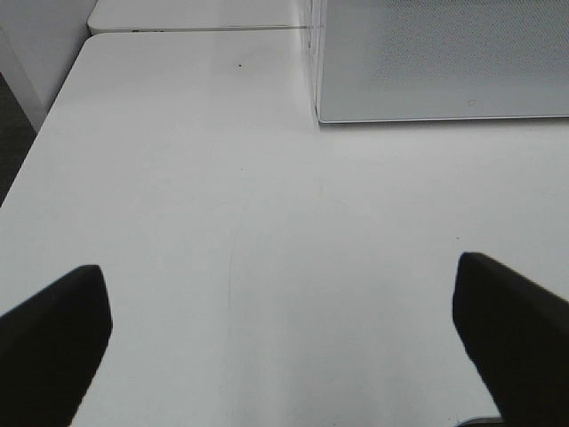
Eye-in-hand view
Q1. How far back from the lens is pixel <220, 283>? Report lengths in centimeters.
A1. 40.2 centimeters

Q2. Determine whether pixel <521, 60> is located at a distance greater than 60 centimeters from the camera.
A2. no

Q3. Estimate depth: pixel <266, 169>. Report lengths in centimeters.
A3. 49.7 centimeters

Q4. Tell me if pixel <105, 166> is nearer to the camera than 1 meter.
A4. yes

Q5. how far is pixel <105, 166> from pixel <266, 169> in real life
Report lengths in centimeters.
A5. 18.5 centimeters

